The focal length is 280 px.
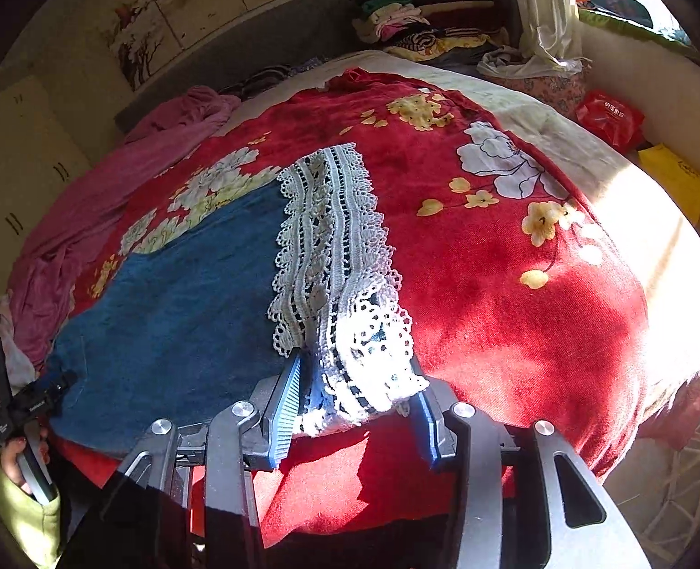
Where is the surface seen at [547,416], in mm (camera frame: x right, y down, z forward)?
(72, 48, 76)

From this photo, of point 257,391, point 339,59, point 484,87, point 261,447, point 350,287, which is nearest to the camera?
point 261,447

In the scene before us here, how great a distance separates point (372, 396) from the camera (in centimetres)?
8.4

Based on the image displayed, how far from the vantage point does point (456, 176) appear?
176 millimetres

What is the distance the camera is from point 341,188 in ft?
0.574

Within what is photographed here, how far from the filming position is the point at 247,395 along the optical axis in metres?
0.121

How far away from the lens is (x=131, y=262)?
0.248 meters

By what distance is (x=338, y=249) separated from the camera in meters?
0.132

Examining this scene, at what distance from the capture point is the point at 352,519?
8.1 cm

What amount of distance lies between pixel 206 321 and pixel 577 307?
20.7cm

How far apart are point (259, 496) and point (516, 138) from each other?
1.009 ft

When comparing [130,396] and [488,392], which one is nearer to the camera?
[488,392]

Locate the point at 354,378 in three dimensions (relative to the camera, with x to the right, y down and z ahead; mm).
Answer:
(1, 30, 86)

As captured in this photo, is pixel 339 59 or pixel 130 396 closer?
pixel 130 396

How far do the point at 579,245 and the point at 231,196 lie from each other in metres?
0.347

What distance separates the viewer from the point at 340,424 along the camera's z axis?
8.8 cm

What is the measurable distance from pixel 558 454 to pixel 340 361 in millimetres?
75
